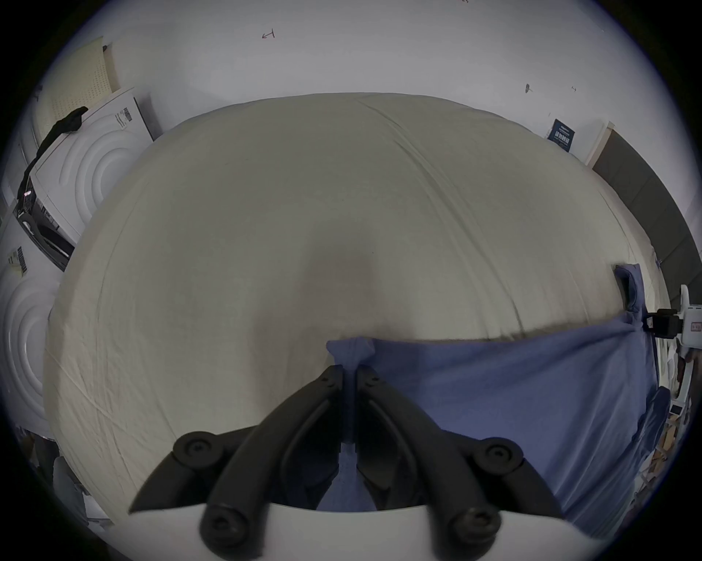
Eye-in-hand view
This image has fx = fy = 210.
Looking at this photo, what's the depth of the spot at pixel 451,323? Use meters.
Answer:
It's about 0.125 m away.
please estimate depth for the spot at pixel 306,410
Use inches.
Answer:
Roughly 2.7 in.
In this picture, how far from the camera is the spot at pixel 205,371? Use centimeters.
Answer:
I'd say 10.9 cm.
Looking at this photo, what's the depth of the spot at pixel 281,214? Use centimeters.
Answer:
Depth: 17.2 cm.
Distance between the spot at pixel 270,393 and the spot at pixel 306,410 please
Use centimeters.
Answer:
Roughly 5.3 cm in a straight line.
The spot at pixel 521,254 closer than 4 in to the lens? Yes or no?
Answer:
No
